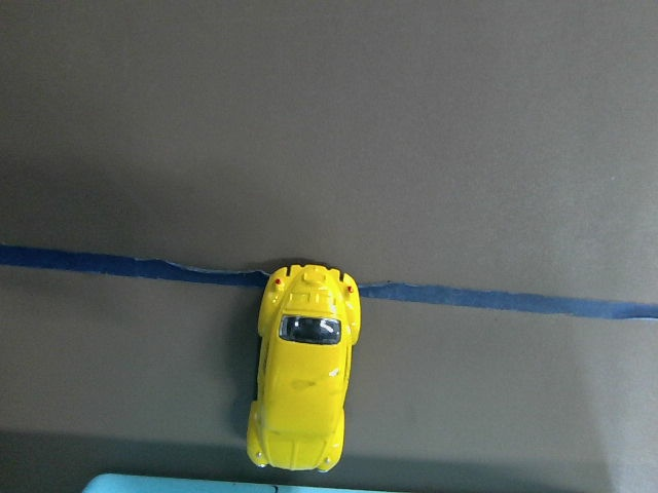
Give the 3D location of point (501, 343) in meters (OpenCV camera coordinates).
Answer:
(0.087, 0.050, 0.242)

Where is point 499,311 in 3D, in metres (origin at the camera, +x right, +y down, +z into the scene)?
(0.084, 0.033, 0.237)

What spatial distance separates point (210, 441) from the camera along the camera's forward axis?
251 mm

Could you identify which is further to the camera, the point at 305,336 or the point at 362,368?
the point at 362,368

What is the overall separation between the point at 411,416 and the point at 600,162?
0.512ft

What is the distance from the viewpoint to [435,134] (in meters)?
0.21

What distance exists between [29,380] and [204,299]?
0.10m

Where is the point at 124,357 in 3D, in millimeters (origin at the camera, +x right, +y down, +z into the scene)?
(-102, 56, 236)

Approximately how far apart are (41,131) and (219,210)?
8.2 centimetres

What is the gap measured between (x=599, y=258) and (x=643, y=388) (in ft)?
0.27

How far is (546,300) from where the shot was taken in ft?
0.78

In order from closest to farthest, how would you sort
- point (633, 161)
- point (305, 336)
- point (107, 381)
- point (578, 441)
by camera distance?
point (305, 336)
point (633, 161)
point (107, 381)
point (578, 441)

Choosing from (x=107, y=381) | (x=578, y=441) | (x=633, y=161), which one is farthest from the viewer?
(x=578, y=441)

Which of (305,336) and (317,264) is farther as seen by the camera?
(317,264)

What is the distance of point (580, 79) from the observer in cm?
20.8

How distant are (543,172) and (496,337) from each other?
8.5 cm

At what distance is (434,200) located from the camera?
220 mm

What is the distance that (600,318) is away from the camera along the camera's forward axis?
0.788 ft

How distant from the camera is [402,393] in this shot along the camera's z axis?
0.25 metres

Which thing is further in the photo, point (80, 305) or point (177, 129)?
point (80, 305)

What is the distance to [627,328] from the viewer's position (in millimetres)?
242

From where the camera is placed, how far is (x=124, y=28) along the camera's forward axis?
0.20m

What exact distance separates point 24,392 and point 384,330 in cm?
18.5
